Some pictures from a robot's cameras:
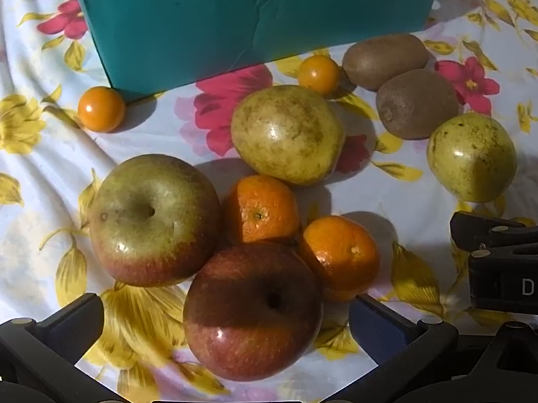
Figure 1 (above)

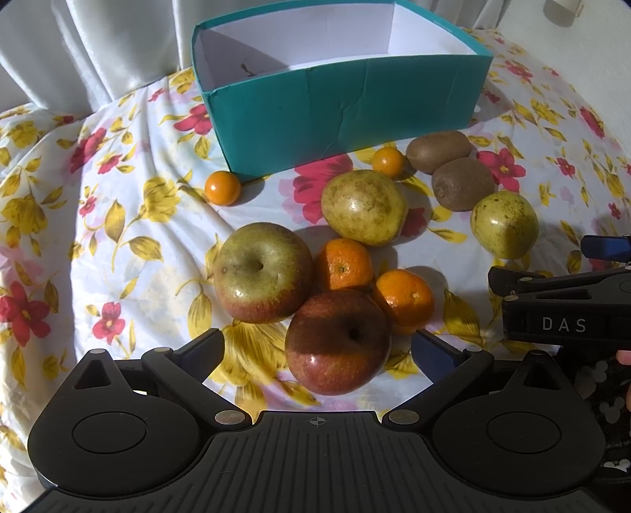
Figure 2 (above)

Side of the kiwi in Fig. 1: right.
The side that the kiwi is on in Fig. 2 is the right.
